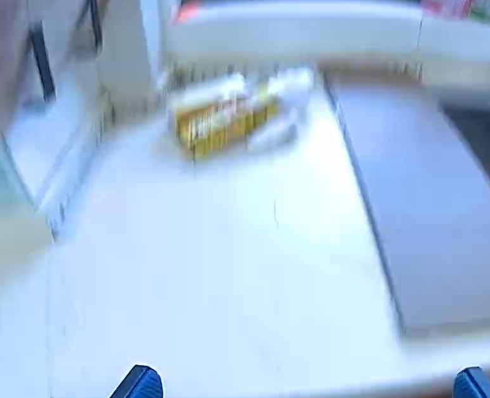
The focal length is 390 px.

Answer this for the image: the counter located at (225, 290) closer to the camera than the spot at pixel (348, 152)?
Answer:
yes
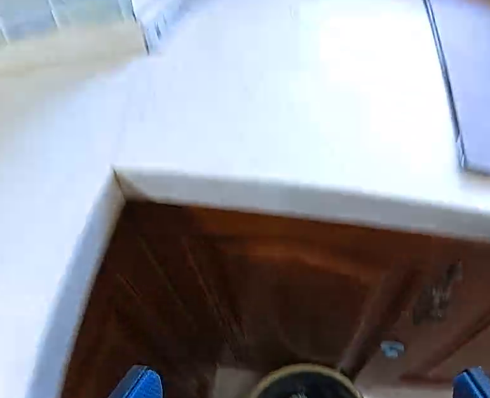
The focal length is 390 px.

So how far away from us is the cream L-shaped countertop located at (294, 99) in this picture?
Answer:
about 34.3 centimeters
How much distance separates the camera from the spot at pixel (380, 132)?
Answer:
about 31.3 centimeters
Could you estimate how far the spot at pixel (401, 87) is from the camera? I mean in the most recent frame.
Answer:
about 35.2 centimeters
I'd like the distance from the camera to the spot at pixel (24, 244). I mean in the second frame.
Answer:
about 27.5 centimeters
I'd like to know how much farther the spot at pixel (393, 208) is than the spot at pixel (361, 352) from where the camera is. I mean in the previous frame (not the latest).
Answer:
about 10.4 centimeters
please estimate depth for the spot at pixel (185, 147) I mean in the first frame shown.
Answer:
about 47.7 centimeters
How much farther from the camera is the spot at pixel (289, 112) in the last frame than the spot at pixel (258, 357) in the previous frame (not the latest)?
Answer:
6.6 centimeters
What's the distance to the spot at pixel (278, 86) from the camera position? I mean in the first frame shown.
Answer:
about 49.1 centimeters
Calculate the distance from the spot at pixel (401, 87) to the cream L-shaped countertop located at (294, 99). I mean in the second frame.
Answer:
about 10.9 centimeters
